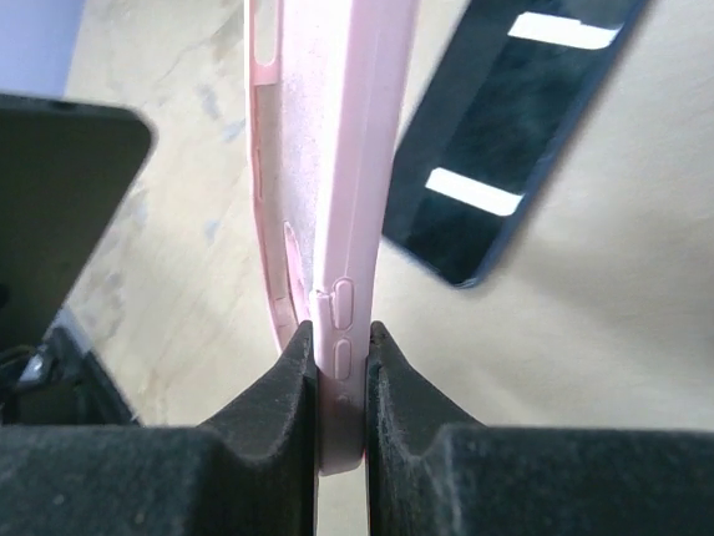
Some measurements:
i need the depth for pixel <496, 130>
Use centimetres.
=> roughly 23 cm
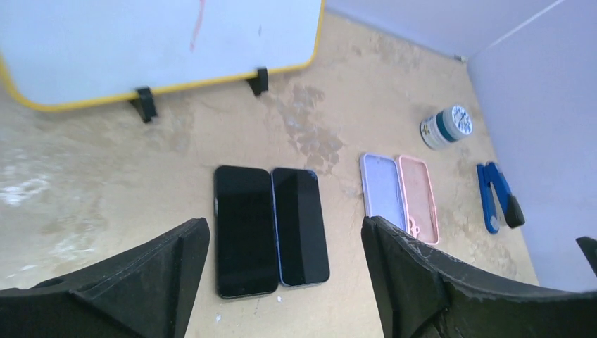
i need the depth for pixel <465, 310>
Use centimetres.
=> roughly 6 cm
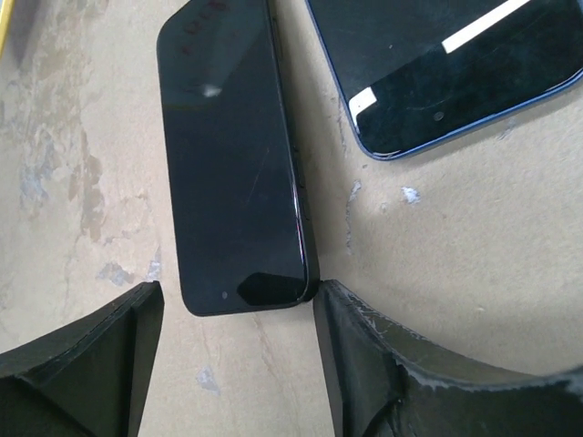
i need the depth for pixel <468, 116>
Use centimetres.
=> roughly 13 cm
